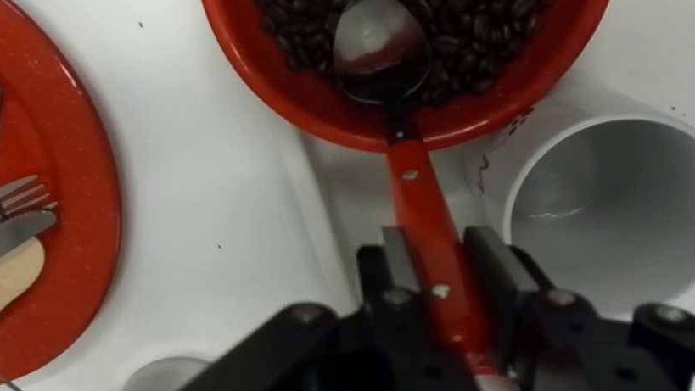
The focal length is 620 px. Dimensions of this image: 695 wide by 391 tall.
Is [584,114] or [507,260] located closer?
[507,260]

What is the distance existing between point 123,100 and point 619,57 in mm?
248

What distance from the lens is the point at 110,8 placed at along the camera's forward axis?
305 mm

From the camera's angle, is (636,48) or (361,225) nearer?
(636,48)

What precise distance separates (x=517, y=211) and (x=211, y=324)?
0.185 m

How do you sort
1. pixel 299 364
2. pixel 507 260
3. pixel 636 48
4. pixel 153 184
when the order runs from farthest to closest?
pixel 153 184 → pixel 636 48 → pixel 507 260 → pixel 299 364

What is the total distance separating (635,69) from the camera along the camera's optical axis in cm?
30.6

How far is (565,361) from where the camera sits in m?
0.103

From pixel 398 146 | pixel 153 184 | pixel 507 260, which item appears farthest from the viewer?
pixel 153 184

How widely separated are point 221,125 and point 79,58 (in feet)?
0.260

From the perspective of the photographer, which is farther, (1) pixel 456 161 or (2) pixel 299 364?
(1) pixel 456 161

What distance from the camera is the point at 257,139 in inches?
12.78

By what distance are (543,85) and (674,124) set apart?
53 millimetres

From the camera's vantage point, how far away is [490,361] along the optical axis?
0.143m

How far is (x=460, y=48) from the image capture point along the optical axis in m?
0.273

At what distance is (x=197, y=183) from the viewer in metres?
0.334

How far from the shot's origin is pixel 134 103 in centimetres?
32.1

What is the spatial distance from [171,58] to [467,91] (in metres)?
0.148

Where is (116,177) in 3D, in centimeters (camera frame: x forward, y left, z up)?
(32.2, 12.1, 0.9)

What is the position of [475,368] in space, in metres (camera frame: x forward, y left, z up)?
(0.141, -0.029, -0.039)

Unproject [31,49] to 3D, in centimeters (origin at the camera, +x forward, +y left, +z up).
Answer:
(29.6, 15.3, 7.1)

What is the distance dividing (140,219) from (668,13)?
28.5cm

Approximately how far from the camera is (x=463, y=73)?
27.5cm
